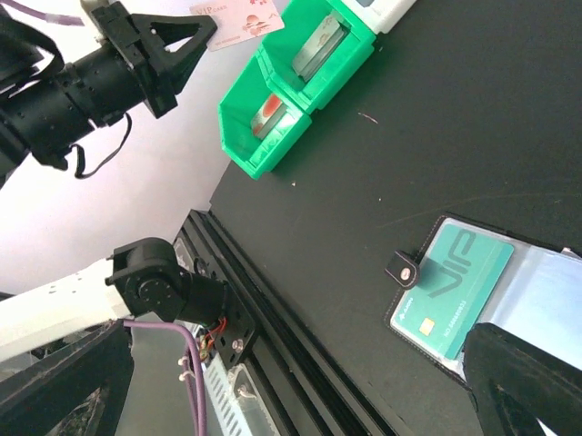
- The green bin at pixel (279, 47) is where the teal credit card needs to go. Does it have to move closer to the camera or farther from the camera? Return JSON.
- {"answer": "farther"}
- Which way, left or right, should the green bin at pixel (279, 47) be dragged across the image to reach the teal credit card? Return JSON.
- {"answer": "right"}
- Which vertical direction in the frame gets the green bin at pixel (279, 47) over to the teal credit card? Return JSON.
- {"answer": "down"}
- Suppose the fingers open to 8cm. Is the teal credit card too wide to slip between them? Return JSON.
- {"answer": false}
